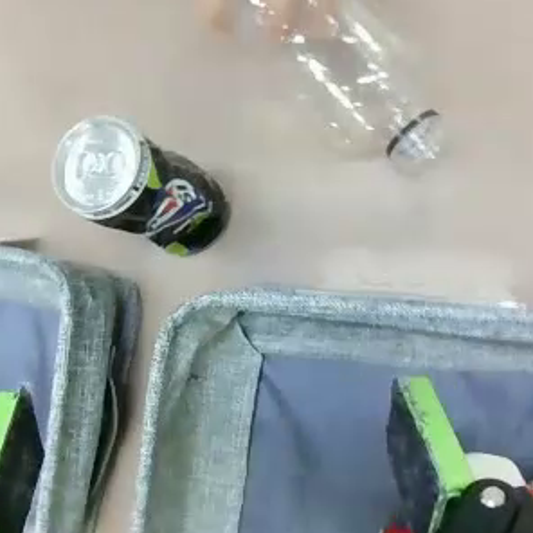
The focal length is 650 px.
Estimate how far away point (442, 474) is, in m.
0.109
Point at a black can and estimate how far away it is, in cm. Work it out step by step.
Pixel: (116, 179)
Endpoints: (115, 228), (163, 150)
Span in the image = √((163 − 115)² + (228 − 150)²) = 92 px
True span ≈ 5.0 cm
Distance from the camera = focal length × true span ÷ span in the image = 650 × 5.0 ÷ 92 = 35.3 cm
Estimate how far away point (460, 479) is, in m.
0.106
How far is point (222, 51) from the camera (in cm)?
47.1
